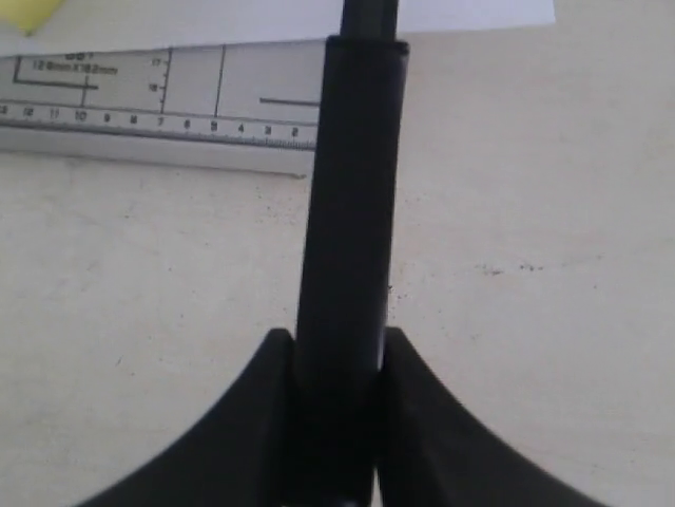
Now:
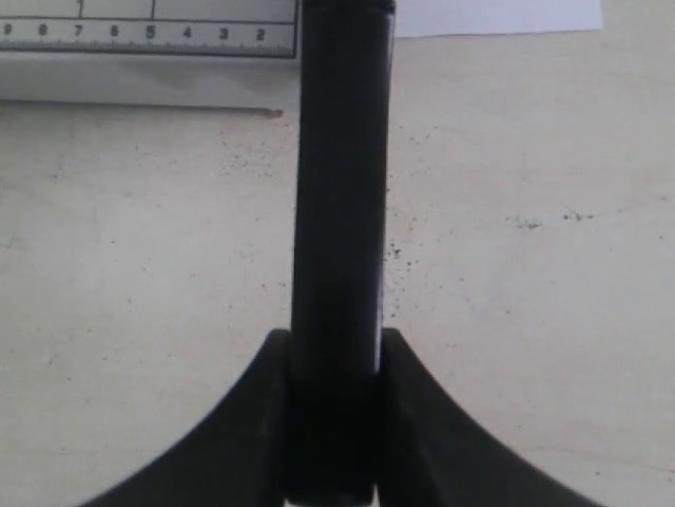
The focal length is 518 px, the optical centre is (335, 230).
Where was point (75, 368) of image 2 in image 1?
[138, 366]
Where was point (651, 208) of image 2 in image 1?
[589, 264]
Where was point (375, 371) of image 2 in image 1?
on the gripper
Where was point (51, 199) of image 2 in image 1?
[123, 234]
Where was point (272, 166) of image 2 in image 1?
[296, 216]
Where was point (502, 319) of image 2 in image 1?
[469, 344]
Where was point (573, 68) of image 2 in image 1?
[534, 150]
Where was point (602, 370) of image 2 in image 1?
[544, 388]
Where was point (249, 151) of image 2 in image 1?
[278, 203]
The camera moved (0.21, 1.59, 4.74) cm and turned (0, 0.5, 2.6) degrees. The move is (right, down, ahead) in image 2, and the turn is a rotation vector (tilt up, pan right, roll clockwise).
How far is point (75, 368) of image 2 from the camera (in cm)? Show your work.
Same point in image 1: (138, 366)
Lens distortion: small
With the camera's turn undone = (138, 366) rotated by (0, -0.5, -2.6) degrees = (139, 375)
Shift in x = 139 - 75 = 64 px
Pixels from centre = 139 - 335 = -196 px
Depth = (focal length × move right - pixels from centre × move ahead) / shift = (518 × 0.21 - (-196) × 4.74) / 64 = (108.78 - (-929.04)) / 64 = 1037.82 / 64 = 16.2 cm
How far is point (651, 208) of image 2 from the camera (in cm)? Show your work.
Same point in image 1: (589, 264)
Lens distortion: small
With the camera's turn undone = (589, 264) rotated by (0, -0.5, -2.6) degrees = (585, 252)
Shift in x = 585 - 651 = -66 px
Pixels from centre = 585 - 335 = 250 px
Depth = (focal length × move right - pixels from centre × move ahead) / shift = (518 × 0.21 - 250 × 4.74) / (-66) = (108.78 - 1185) / (-66) = -1076.22 / (-66) = 16.3 cm
